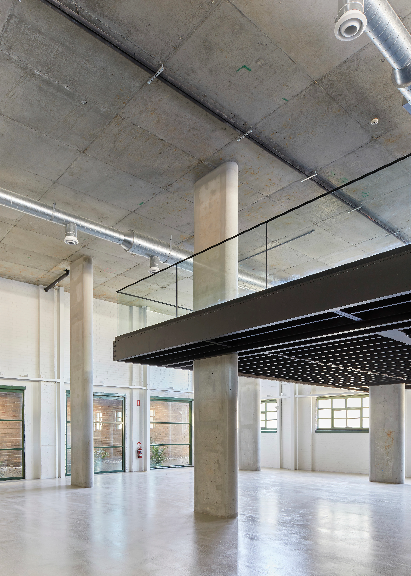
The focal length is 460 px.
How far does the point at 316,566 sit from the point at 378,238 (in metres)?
3.93

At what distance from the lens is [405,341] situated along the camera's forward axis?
805 centimetres

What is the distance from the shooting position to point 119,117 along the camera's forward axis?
7.80 metres

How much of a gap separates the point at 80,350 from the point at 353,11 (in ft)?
38.8

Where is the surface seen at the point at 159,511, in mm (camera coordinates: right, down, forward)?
(-888, 4292, 8906)

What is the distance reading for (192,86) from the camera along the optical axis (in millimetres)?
7195

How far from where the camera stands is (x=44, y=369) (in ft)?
53.4

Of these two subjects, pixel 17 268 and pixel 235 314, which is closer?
pixel 235 314

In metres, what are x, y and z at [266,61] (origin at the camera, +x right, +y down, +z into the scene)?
(0.88, -3.29, 6.71)

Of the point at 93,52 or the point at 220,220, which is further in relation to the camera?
the point at 220,220

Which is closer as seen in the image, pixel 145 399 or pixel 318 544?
pixel 318 544

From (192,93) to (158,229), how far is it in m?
5.22

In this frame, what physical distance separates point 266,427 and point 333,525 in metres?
13.4

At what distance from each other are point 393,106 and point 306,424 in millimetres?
14439

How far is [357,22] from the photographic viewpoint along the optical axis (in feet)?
14.2

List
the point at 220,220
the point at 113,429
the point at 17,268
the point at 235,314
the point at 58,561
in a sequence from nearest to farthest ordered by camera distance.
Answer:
the point at 58,561
the point at 235,314
the point at 220,220
the point at 17,268
the point at 113,429

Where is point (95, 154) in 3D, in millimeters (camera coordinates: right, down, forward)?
(-2098, -2551, 8812)

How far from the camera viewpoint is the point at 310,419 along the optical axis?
19000 millimetres

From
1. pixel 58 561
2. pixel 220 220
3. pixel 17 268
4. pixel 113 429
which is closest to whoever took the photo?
pixel 58 561

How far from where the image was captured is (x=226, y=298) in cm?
789

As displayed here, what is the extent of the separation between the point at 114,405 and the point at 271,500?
937cm

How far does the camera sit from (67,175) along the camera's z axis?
9.54 metres

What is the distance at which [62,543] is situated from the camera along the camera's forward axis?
21.3 feet
